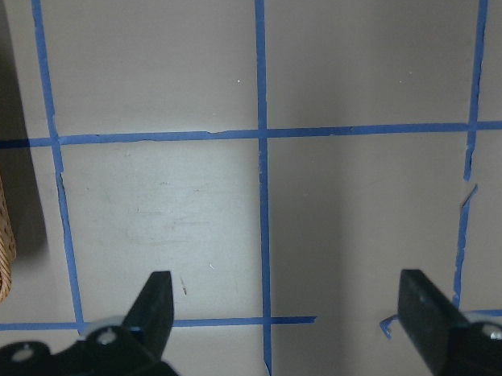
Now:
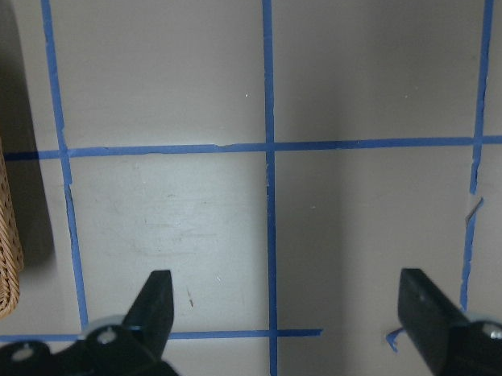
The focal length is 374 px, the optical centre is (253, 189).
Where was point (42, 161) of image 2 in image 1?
[33, 149]
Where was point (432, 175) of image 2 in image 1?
[426, 162]
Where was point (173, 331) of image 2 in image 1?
hidden
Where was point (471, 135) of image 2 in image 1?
[466, 121]
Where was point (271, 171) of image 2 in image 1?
[264, 158]
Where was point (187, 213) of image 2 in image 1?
[179, 201]
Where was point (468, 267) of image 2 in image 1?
[462, 254]
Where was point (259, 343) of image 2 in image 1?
[253, 330]
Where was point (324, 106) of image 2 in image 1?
[317, 92]
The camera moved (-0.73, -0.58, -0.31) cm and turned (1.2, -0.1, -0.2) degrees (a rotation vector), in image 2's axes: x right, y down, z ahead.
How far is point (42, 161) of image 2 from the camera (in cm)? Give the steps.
Same point in image 1: (33, 149)
Lens distortion: small
Without the rotation = (33, 149) rotated by (-1.2, 0.1, 0.2) degrees = (34, 156)
Parallax in x = 34 − 42 = -8 px, too small to triangulate
Depth by eye ≈ 43.4 cm
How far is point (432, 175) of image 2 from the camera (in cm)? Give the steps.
Same point in image 1: (426, 162)
Lens distortion: small
Without the rotation = (426, 162) rotated by (-1.2, 0.1, 0.2) degrees = (427, 170)
Parallax in x = 427 − 432 = -5 px, too small to triangulate
Depth by eye ≈ 43.5 cm
